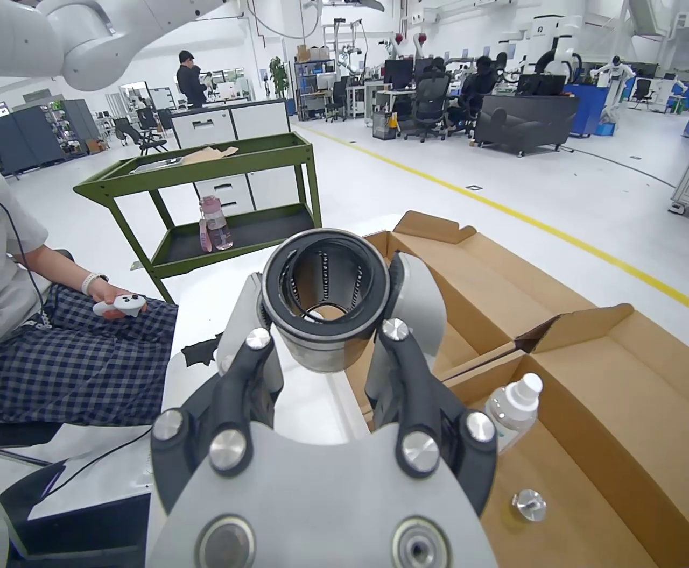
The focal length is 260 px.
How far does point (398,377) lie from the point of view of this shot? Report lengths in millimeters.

78 millimeters.

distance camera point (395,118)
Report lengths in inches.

155.4 inches.

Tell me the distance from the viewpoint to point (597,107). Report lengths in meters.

3.206 meters.

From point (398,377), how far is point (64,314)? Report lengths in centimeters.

85.8 centimeters.

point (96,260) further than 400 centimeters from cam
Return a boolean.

False

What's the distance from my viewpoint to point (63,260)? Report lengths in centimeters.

64.4 centimeters.

